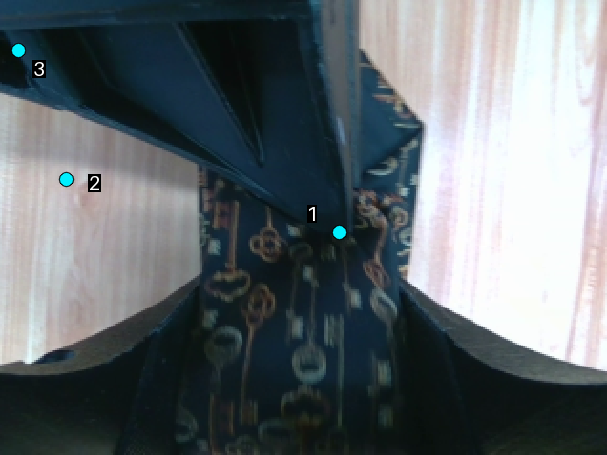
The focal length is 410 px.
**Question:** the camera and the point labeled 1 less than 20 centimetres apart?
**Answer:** yep

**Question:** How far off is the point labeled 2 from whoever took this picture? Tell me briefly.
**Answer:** Approximately 15.2 centimetres.

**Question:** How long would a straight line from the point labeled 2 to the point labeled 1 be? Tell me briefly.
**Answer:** 10.8 centimetres or so.

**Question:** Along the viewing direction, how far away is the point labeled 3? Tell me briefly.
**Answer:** Around 8.1 centimetres.

